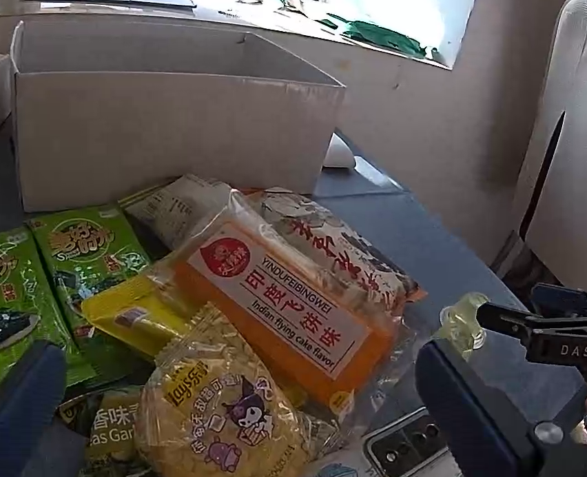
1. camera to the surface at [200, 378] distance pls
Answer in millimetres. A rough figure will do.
178
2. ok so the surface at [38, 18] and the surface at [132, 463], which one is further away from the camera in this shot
surface at [38, 18]
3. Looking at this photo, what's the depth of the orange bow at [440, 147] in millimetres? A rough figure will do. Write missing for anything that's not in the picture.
missing
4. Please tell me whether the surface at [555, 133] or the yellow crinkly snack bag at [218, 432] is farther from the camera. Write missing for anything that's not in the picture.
surface at [555, 133]
